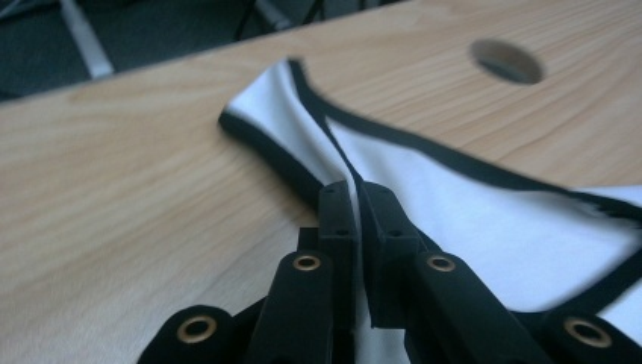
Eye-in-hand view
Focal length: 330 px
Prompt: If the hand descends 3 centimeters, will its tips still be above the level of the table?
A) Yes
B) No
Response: B)

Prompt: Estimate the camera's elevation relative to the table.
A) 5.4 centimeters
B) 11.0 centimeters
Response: B)

